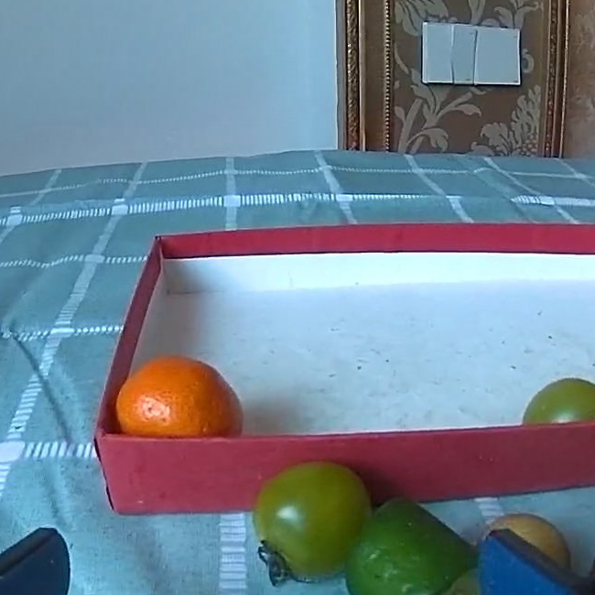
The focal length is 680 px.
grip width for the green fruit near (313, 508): 34 mm.
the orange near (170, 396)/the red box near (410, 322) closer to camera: The orange.
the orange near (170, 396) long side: 40 mm.
